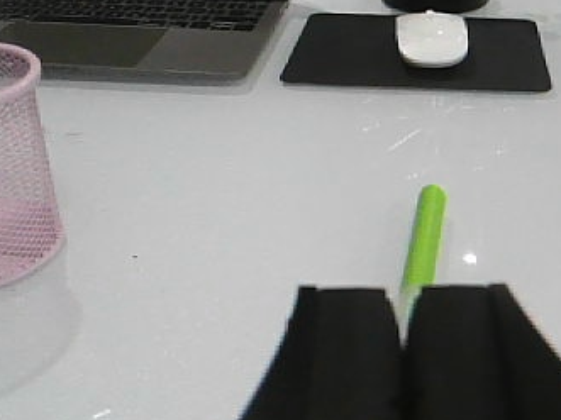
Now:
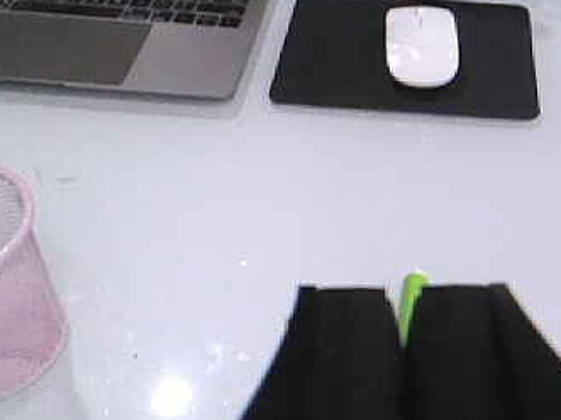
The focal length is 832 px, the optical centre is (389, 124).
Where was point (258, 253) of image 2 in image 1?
[265, 186]
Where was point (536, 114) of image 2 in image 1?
[548, 88]
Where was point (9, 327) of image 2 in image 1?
[3, 196]
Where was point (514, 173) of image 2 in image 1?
[528, 130]
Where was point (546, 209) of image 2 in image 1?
out of view
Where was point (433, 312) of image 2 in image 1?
on the gripper
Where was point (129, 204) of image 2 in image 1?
[135, 151]
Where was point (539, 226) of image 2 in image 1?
[557, 166]
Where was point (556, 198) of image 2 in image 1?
out of view
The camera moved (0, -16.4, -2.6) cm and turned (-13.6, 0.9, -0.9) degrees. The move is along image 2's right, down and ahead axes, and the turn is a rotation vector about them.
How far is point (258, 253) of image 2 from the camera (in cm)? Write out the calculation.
Match in image 1: (265, 186)
Lens distortion: small
Without the rotation = (265, 186) rotated by (13.6, -0.9, 0.9) degrees = (251, -15)
Shift in y = -15 - 253 = -268 px
Pixels from centre = -15 - 124 = -139 px
Depth = (focal length * move down - pixels from centre * move ahead) / shift = (832 * (-16.4) - (-139) * (-2.6)) / (-268) = (-13644.8 - 361.4) / (-268) = -14006.2 / (-268) = 52.3 cm
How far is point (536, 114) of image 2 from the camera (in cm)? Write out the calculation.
Match in image 1: (548, 88)
Lens distortion: small
Without the rotation = (548, 88) rotated by (13.6, -0.9, 0.9) degrees = (543, -113)
Shift in y = -113 - 114 = -227 px
Pixels from centre = -113 - 124 = -237 px
Depth = (focal length * move down - pixels from centre * move ahead) / shift = (832 * (-16.4) - (-237) * (-2.6)) / (-227) = (-13644.8 - 616.2) / (-227) = -14261 / (-227) = 62.8 cm
